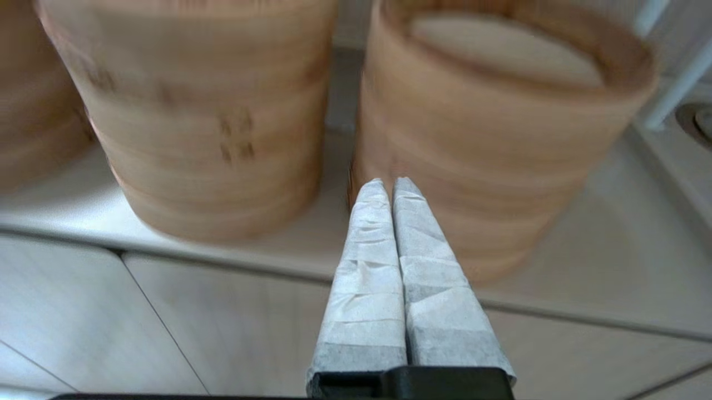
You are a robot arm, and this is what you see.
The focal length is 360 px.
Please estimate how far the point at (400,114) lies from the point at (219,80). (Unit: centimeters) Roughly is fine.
15 cm or so.

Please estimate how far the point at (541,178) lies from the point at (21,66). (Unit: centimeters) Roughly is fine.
57 cm or so.

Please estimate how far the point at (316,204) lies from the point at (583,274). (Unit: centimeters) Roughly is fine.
35 cm or so.

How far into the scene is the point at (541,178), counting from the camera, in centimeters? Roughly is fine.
Estimated at 29 cm.

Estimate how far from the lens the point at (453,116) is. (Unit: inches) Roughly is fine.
The point at (453,116) sits about 11 in away.

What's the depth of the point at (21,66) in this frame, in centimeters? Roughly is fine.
The camera is 42 cm from the point at (21,66).

